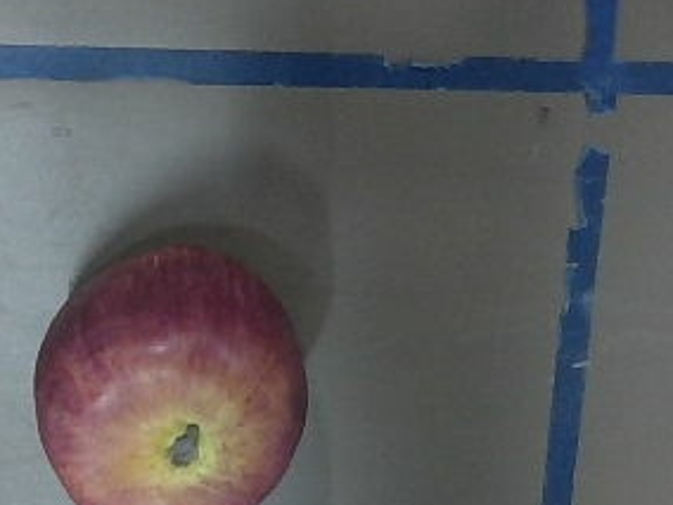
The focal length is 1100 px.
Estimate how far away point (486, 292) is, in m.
0.339
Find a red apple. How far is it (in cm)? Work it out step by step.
Position in the image: (171, 368)
Endpoints: (41, 439), (300, 353)
Size in pixels = √((300 − 41)² + (439 − 353)²) = 273 px
True size ≈ 7.2 cm
Distance from the camera = focal length × true size / size in pixels = 1100 × 7.2 / 273 = 29.0 cm
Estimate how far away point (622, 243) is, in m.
0.335
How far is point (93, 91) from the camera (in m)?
0.318
